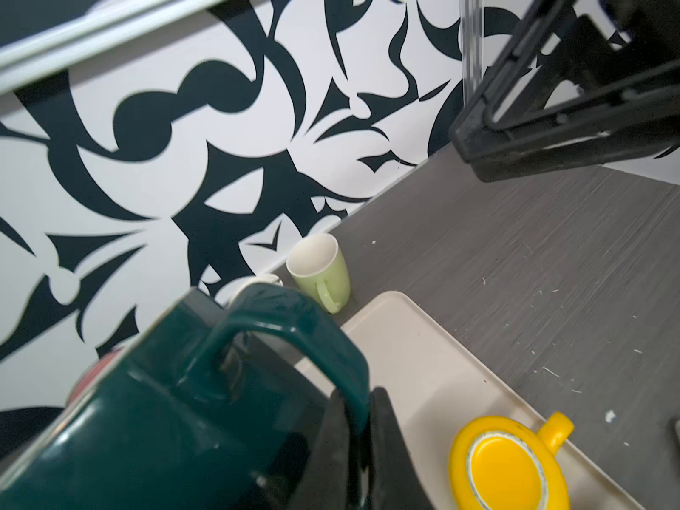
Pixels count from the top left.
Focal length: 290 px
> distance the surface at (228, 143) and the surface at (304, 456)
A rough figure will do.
20 inches
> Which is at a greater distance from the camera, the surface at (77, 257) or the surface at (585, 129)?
the surface at (77, 257)
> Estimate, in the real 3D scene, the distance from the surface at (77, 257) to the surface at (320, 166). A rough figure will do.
17 inches
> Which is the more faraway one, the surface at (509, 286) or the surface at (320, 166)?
the surface at (320, 166)
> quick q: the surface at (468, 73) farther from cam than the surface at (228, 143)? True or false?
true
